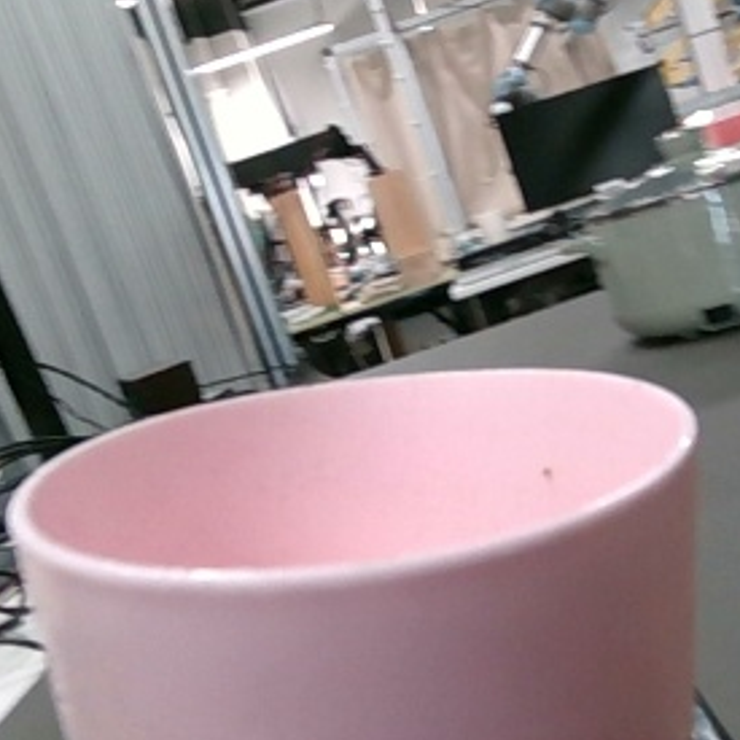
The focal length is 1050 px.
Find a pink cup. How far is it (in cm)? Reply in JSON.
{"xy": [367, 625], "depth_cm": 7.8}
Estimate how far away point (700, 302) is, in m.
0.984
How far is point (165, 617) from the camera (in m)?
0.080
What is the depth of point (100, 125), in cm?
267.2
